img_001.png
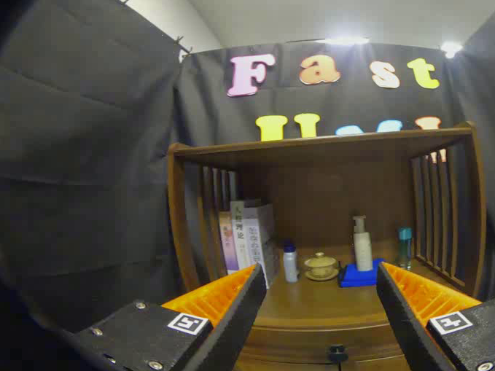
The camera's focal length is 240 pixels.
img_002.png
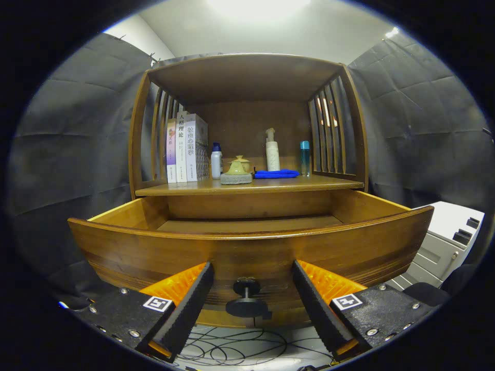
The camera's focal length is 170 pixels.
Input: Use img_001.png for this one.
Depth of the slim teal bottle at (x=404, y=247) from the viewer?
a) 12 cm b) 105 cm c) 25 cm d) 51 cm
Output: d
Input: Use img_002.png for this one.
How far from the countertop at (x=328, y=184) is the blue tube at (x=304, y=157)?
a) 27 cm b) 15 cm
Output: a
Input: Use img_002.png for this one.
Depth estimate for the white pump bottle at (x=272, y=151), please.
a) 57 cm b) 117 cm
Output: a
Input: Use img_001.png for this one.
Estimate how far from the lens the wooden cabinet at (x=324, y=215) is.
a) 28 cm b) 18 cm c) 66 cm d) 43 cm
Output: c
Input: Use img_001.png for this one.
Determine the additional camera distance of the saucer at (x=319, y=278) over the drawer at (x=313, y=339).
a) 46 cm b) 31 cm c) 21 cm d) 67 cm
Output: c
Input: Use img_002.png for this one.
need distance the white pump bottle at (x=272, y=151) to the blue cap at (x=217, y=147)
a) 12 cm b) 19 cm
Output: b
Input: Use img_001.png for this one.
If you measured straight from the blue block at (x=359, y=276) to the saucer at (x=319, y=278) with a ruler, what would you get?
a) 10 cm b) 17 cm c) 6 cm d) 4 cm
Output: a
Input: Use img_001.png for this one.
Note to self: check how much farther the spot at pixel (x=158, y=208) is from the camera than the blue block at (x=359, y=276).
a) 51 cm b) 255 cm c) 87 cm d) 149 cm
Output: a
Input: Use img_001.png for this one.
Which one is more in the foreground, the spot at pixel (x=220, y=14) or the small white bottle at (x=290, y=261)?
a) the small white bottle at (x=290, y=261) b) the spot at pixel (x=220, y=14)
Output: a
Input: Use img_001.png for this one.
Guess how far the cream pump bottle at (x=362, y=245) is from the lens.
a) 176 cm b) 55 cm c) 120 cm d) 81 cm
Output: b
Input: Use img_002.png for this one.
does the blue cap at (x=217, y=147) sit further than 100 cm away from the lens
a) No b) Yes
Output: a
